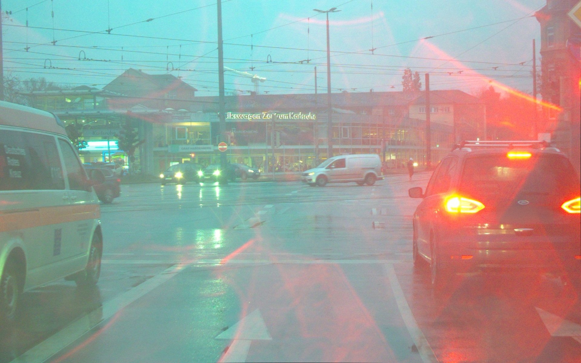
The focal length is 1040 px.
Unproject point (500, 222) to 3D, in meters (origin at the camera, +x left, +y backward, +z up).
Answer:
(-2.40, -11.75, -0.50)

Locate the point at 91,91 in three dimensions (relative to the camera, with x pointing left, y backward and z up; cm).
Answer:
(374, -1970, 163)

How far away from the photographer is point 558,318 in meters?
11.4

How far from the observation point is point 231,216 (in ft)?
222

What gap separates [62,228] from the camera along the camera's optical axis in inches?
421

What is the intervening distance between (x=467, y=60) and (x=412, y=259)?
9.13 m

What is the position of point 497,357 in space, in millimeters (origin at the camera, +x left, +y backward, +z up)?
(-2329, -11524, -1983)

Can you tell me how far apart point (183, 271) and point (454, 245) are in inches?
174

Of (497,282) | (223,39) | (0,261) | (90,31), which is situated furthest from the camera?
(223,39)

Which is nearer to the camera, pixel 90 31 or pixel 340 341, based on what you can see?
pixel 340 341

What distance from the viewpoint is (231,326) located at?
9.66 metres

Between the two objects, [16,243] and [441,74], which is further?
[441,74]

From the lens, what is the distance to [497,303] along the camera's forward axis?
38.7ft

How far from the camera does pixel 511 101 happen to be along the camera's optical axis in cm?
2007

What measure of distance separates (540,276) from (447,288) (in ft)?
3.54

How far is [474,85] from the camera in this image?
20.2 meters

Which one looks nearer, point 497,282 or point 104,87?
point 497,282

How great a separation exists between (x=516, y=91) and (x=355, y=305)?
9551 mm

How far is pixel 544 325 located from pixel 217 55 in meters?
56.9

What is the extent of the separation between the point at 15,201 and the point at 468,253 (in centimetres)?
517

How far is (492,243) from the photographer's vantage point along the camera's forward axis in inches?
464

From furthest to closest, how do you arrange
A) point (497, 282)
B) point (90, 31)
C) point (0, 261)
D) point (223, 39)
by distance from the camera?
point (223, 39) → point (90, 31) → point (497, 282) → point (0, 261)

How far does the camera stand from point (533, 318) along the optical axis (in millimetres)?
11698
